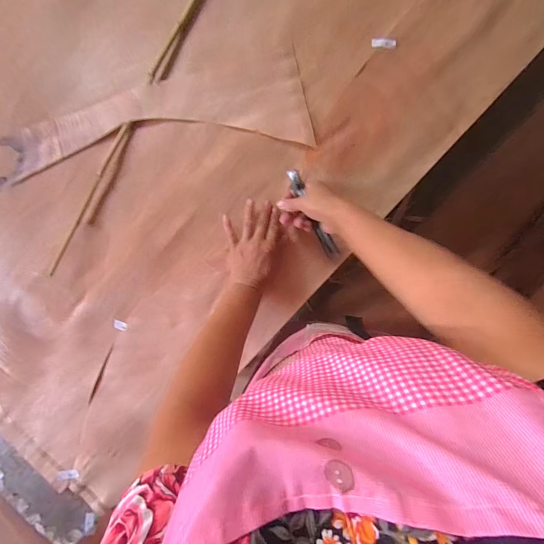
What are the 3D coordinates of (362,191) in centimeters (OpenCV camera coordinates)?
(15.6, -14.0, 51.3)

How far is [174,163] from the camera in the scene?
0.506 m

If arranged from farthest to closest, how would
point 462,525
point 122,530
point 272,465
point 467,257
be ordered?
point 467,257
point 122,530
point 272,465
point 462,525

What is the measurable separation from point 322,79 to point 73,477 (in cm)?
80.2

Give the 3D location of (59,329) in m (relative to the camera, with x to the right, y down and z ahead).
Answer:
(-0.375, 0.100, 0.515)

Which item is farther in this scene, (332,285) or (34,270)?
(332,285)

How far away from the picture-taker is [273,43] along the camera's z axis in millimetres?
503

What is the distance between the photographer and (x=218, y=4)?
0.509 meters

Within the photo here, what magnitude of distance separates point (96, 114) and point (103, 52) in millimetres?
116

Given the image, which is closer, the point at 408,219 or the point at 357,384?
the point at 357,384

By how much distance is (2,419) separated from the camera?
1.671ft

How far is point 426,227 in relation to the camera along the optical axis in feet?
4.833

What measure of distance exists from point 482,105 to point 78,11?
0.737 meters

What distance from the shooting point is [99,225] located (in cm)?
51.4

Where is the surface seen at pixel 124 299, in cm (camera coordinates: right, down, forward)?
(-25.8, 4.7, 51.0)

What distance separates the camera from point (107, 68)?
522 millimetres

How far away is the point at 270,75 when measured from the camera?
499mm

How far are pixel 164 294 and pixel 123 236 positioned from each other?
0.411 feet

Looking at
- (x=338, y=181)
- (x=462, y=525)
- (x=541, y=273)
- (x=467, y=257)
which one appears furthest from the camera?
(x=467, y=257)

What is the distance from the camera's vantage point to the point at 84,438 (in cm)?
50.4

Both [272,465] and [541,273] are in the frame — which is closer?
[272,465]

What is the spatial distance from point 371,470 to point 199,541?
10.3 centimetres

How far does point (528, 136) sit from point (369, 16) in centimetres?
138.7
